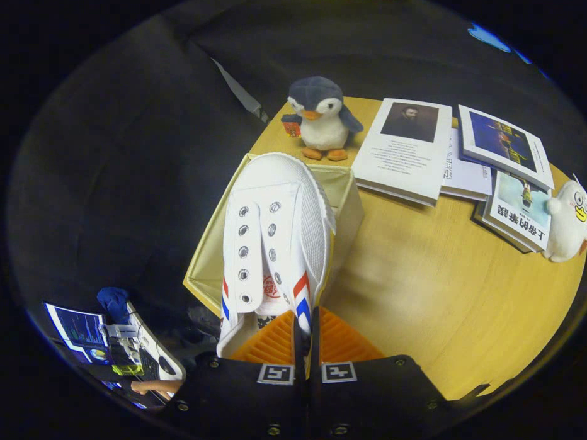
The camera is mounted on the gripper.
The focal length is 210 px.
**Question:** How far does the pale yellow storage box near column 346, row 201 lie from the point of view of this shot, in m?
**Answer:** The pale yellow storage box near column 346, row 201 sits about 0.247 m away.

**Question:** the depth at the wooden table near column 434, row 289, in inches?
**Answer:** Estimated at 11.7 in.

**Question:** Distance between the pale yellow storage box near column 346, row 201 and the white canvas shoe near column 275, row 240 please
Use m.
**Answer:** Just about 0.142 m.

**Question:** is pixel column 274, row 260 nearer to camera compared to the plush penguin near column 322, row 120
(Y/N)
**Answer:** Y

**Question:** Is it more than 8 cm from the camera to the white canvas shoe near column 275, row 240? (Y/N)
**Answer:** Y

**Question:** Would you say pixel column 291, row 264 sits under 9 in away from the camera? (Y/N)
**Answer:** Y

